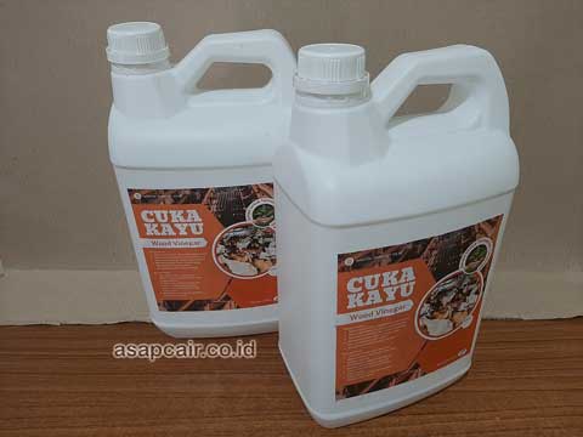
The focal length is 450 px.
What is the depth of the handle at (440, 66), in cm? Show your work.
Endpoints: (371, 82), (507, 94)
Physical size ~ 10.8 cm
Apparent size = sqrt((507 - 371)**2 + (94 - 82)**2) = 137 px
Depth = focal length * physical size / apparent size = 450 * 10.8 / 137 = 35.5 cm
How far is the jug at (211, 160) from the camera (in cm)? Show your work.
Endpoints: (207, 35), (207, 337)
Physical size ~ 32.9 cm
Apparent size = 337 - 35 = 302 px
Depth = focal length * physical size / apparent size = 450 * 32.9 / 302 = 49.0 cm
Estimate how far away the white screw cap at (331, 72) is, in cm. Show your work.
Endpoints: (294, 75), (368, 75)
Physical size ~ 5.1 cm
Apparent size = 368 - 294 = 74 px
Depth = focal length * physical size / apparent size = 450 * 5.1 / 74 = 31.0 cm
